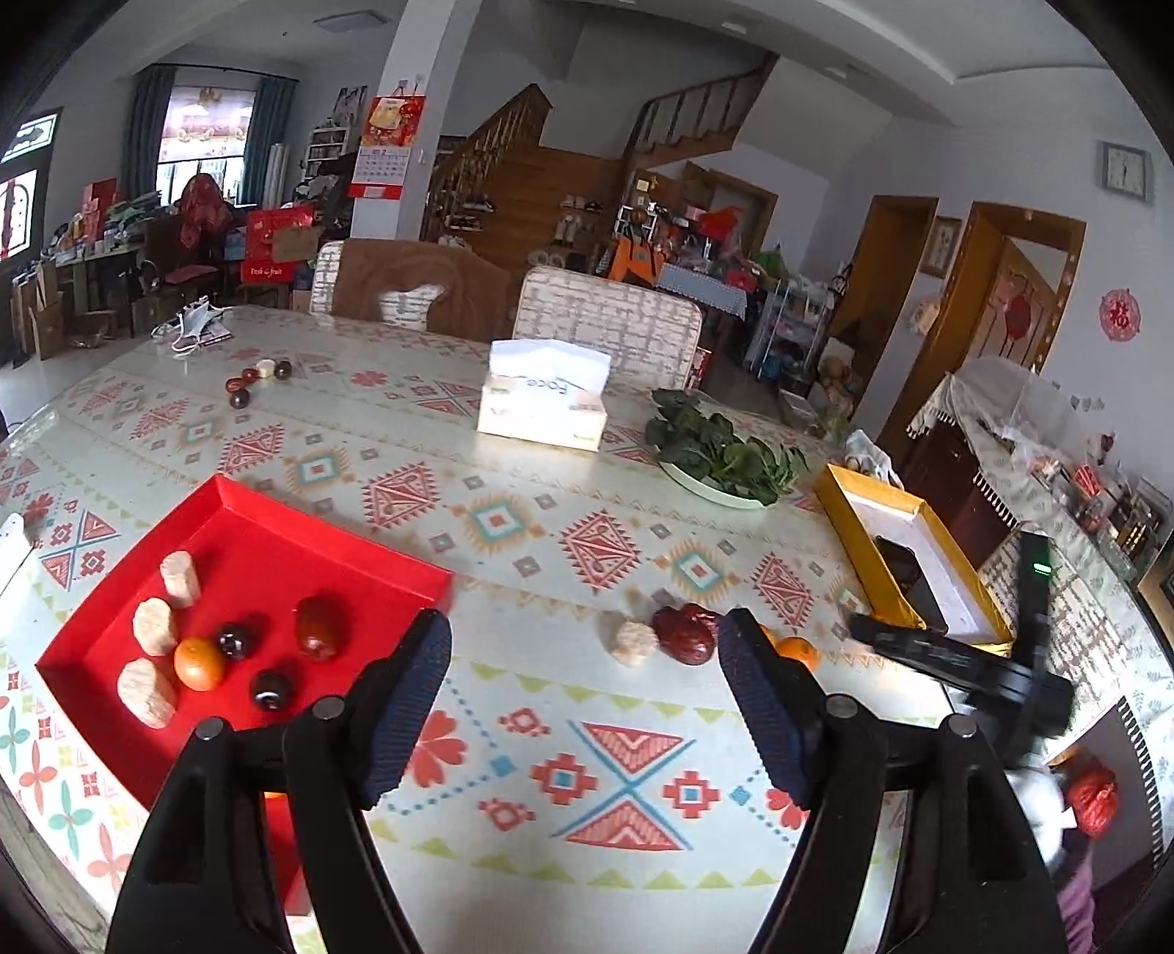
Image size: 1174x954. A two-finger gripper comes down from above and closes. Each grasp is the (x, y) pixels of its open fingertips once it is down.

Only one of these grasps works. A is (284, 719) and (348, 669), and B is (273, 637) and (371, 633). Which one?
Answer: B

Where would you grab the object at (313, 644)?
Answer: [[285, 640], [358, 636]]

